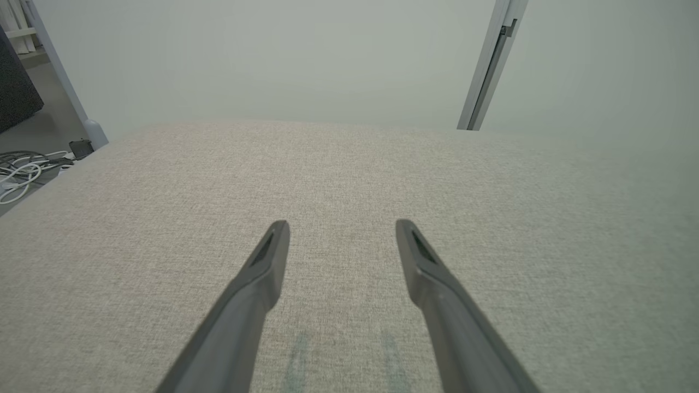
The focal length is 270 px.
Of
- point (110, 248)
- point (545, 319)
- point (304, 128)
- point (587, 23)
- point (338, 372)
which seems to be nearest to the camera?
point (338, 372)

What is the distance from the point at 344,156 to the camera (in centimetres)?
30.7

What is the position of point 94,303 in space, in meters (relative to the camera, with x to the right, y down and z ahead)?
(-0.160, 0.059, 0.161)

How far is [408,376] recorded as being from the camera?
0.139 metres

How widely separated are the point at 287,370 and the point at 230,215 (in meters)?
0.134

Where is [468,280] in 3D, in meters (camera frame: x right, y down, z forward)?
(0.081, 0.048, 0.181)

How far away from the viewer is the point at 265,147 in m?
0.322

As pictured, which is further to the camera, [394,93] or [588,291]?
[394,93]

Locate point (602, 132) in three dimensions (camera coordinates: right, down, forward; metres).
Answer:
(0.679, -0.208, 0.687)

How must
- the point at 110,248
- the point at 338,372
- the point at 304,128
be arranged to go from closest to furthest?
the point at 338,372 → the point at 110,248 → the point at 304,128

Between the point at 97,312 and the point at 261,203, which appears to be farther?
the point at 261,203

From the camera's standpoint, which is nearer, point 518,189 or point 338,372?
point 338,372

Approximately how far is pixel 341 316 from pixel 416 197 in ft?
0.439

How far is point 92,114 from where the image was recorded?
0.656 meters

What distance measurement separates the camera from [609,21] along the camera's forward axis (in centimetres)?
53.8

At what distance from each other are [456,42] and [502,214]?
20.28 inches

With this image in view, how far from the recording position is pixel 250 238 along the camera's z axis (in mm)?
203

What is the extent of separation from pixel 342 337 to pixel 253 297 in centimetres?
9.3

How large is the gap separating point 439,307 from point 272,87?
0.668 m

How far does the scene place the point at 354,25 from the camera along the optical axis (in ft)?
1.812

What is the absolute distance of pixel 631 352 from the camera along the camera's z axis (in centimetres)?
14.8

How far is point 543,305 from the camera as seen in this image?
0.555 ft

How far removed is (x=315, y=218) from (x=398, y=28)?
0.533m
